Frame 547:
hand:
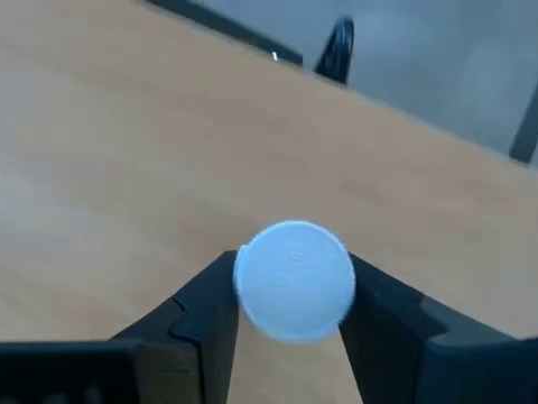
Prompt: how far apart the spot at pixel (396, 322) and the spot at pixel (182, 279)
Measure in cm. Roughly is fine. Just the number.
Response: 9

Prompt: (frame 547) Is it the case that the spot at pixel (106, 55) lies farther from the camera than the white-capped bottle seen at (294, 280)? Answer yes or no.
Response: Yes

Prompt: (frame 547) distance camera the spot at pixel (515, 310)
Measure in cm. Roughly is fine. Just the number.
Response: 14

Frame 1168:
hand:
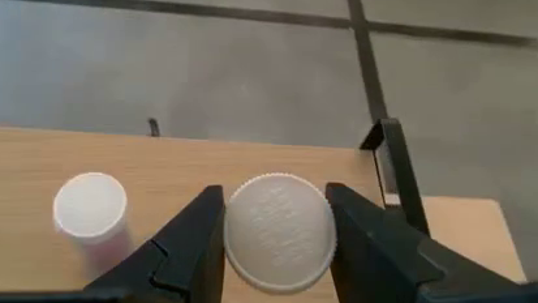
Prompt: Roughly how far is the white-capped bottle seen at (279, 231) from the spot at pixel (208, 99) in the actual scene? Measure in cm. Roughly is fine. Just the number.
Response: 149

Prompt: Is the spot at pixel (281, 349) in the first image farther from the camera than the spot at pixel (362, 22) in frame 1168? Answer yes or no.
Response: No

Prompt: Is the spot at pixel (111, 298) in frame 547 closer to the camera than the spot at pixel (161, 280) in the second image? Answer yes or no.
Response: No

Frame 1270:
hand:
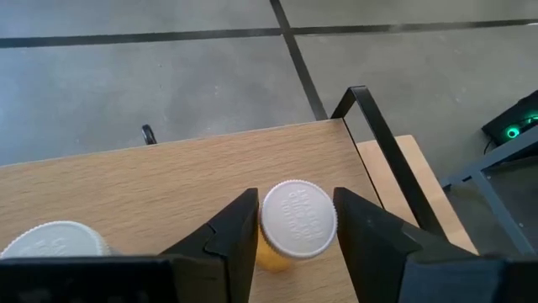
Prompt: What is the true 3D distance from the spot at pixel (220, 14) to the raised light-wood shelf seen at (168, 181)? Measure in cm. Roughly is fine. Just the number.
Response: 191

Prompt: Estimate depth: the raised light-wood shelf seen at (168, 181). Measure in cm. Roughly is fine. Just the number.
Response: 15

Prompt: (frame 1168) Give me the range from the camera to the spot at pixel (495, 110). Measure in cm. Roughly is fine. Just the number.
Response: 173

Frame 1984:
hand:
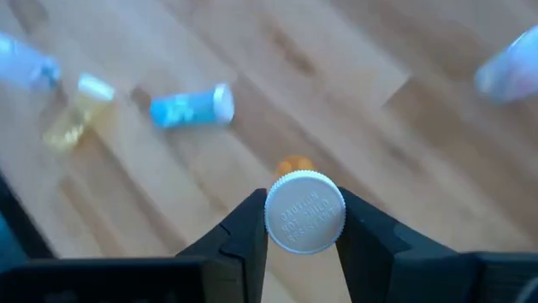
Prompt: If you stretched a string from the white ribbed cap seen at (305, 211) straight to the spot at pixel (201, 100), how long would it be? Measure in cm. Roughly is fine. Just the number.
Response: 16

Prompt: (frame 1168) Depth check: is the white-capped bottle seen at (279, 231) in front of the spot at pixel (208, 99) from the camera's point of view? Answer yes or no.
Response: Yes

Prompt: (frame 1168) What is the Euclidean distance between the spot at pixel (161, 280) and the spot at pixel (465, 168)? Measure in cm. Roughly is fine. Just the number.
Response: 164

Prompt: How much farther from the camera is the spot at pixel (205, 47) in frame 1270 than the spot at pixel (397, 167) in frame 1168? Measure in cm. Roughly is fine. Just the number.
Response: 140

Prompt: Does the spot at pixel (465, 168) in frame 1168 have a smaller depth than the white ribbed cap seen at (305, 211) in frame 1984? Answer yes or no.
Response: No

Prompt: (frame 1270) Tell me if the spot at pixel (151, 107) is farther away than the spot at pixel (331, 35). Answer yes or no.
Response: No

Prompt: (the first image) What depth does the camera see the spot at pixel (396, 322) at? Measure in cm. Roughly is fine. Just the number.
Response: 7

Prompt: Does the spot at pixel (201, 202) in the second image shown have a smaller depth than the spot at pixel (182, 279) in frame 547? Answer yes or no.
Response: Yes

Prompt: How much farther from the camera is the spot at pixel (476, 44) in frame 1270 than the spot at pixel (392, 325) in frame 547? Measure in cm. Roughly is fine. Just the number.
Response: 200

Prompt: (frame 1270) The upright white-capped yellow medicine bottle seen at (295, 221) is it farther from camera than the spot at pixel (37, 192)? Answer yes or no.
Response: No

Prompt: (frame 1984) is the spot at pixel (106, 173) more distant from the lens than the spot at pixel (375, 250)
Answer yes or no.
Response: Yes

